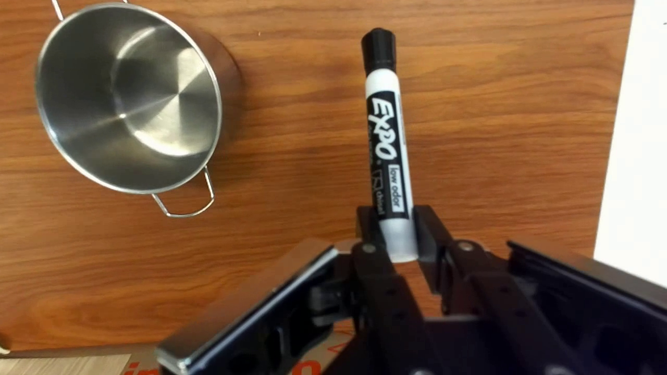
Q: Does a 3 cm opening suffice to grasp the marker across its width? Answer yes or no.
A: Yes.
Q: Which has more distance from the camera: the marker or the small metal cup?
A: The small metal cup.
